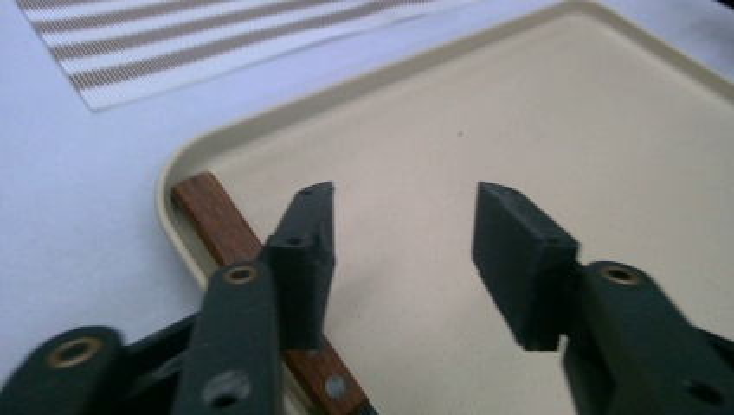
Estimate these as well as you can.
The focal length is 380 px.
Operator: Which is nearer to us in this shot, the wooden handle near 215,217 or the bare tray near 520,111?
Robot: The wooden handle is closer.
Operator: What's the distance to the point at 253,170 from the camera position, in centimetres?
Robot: About 15.9 centimetres.
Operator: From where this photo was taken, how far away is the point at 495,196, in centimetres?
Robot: 9.3 centimetres or so.
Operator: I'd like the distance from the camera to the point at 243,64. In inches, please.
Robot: Its depth is about 7.9 inches.
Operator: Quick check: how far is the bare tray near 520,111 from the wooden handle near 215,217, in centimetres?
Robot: Around 18.4 centimetres.
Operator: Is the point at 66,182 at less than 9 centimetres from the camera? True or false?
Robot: False.
